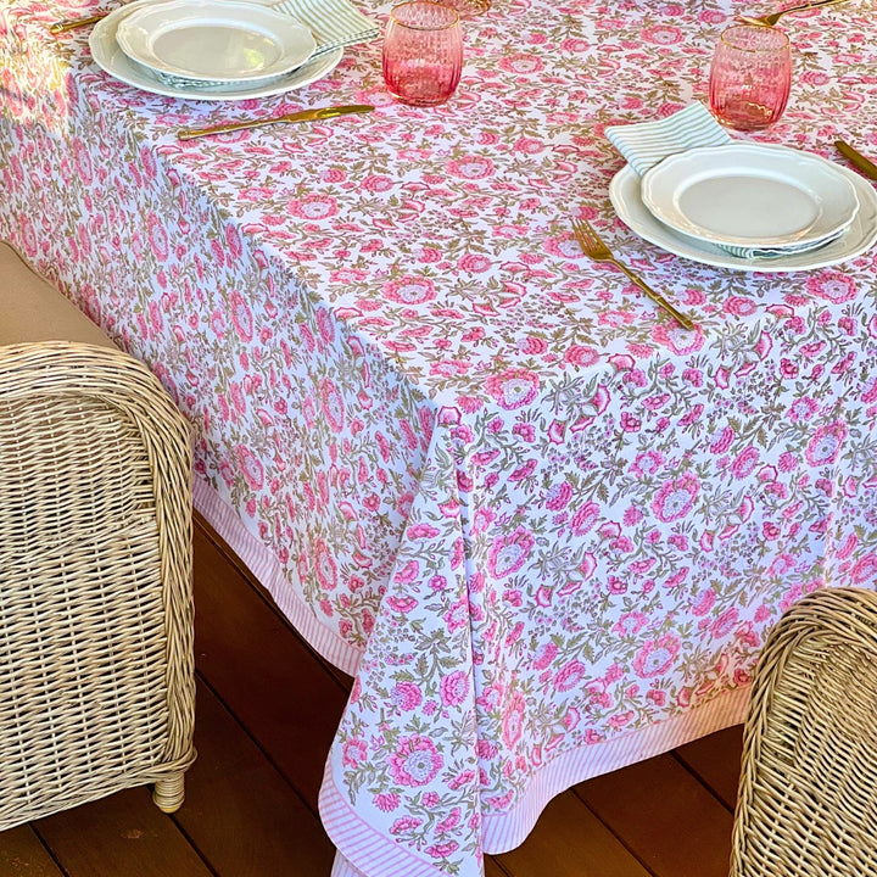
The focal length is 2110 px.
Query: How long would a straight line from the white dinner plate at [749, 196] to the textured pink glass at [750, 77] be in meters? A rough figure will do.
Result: 0.2 metres
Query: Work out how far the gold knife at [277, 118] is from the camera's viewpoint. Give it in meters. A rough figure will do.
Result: 2.3 metres
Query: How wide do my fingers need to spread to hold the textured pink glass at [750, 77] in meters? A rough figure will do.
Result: 0.1 metres
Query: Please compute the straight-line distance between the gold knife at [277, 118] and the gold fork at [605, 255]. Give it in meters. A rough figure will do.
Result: 0.4 metres
